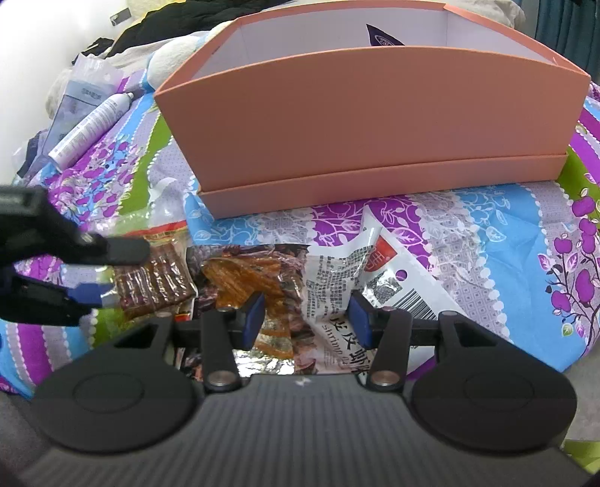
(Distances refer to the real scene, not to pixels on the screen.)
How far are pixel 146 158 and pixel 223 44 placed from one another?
0.582 feet

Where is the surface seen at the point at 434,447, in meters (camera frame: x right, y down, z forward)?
(0.023, 0.038, 0.034)

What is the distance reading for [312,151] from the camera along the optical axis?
0.176 meters

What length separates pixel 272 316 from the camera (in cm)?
14.0

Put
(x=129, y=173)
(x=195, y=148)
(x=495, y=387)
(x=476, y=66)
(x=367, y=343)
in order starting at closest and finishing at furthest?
(x=495, y=387) < (x=367, y=343) < (x=476, y=66) < (x=195, y=148) < (x=129, y=173)

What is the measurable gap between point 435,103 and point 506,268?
121mm

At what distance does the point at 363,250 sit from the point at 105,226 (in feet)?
0.873

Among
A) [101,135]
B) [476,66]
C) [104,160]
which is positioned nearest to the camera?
[476,66]

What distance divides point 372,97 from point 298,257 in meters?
0.102

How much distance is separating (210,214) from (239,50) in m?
0.262

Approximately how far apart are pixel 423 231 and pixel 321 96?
0.114 m

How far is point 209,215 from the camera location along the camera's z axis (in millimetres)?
227

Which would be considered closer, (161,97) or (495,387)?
(495,387)

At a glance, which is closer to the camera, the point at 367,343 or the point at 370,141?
the point at 367,343

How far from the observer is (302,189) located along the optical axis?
0.662ft

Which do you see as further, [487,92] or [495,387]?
[487,92]

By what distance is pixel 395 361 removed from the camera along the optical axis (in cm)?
6.3

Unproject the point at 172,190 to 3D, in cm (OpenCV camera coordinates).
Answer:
(-13.4, -4.2, 25.9)

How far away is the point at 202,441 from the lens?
36 mm

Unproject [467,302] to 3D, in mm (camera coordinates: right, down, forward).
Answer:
(102, 45, 150)

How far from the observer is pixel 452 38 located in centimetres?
31.4

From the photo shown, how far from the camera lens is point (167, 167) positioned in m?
0.288

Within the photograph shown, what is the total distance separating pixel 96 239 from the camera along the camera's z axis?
0.362ft
